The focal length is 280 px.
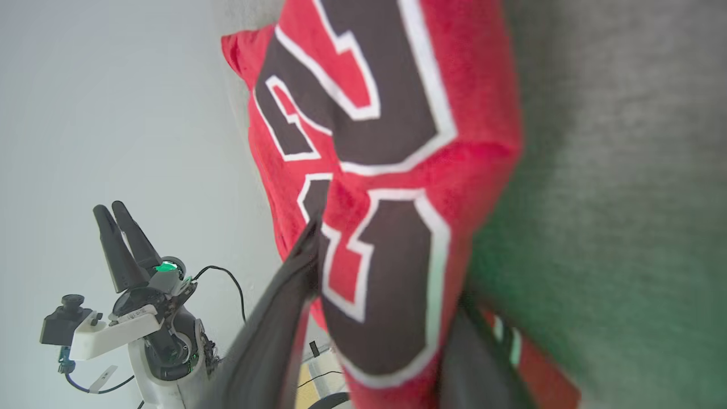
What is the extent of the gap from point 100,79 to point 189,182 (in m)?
0.271

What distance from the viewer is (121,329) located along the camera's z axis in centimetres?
23.5

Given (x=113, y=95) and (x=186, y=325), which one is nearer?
(x=186, y=325)

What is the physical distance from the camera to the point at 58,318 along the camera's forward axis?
0.811 feet

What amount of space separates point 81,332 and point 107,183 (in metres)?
0.499

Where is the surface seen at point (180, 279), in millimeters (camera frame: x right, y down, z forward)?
(-210, 91, 318)

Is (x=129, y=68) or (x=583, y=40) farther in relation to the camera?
(x=129, y=68)

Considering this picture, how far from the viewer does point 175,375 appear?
0.279 metres

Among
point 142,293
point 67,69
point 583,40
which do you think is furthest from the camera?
point 67,69

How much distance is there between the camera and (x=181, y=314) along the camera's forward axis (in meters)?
0.293

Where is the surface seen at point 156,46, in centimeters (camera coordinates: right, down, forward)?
(-44.5, -33.3, 58.8)

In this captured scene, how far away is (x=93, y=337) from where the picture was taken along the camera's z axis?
8.98 inches

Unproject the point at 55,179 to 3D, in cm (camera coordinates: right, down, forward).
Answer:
(-64.5, -4.3, 55.9)

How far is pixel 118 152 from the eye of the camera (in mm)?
596

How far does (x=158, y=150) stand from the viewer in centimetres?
62.4

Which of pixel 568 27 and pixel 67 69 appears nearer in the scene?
pixel 568 27

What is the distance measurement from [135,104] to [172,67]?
114 millimetres

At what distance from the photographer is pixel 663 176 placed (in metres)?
0.046

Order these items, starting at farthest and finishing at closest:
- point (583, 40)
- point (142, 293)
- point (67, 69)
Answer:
1. point (67, 69)
2. point (142, 293)
3. point (583, 40)

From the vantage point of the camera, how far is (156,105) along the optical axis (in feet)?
2.002

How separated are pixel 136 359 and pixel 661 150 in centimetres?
39.6

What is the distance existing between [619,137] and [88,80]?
0.831 metres

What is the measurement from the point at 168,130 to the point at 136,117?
2.60 inches
